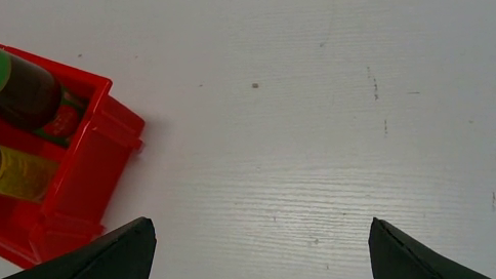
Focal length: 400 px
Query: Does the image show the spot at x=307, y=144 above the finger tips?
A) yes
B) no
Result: A) yes
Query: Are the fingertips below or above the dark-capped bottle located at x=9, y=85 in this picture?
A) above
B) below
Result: B) below
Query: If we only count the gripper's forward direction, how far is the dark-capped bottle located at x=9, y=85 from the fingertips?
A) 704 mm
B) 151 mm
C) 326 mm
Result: B) 151 mm
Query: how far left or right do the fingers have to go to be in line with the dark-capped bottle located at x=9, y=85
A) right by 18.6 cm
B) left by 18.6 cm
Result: B) left by 18.6 cm
